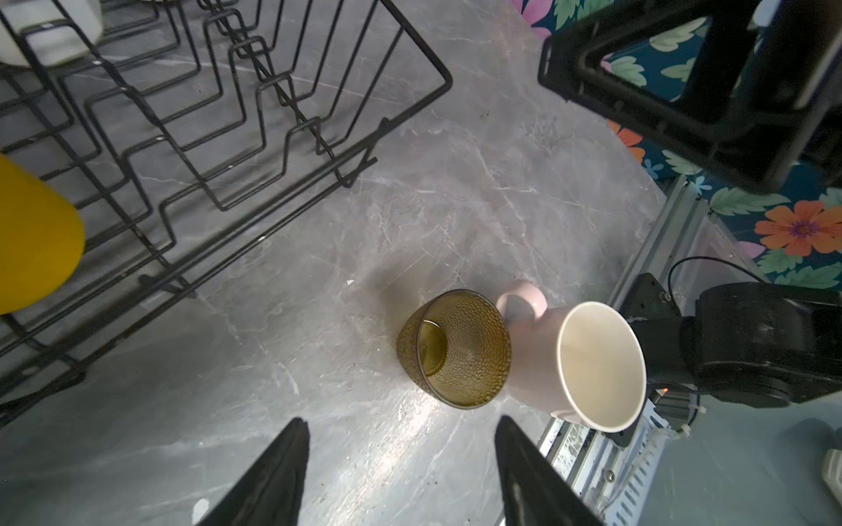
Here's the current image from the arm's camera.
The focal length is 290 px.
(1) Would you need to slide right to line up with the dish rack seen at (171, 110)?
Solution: no
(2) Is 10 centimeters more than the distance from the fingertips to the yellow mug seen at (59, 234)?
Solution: no
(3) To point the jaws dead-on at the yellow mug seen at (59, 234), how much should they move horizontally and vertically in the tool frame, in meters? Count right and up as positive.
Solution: (-0.209, 0.024)
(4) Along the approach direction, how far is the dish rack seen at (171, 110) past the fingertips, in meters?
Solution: 0.205
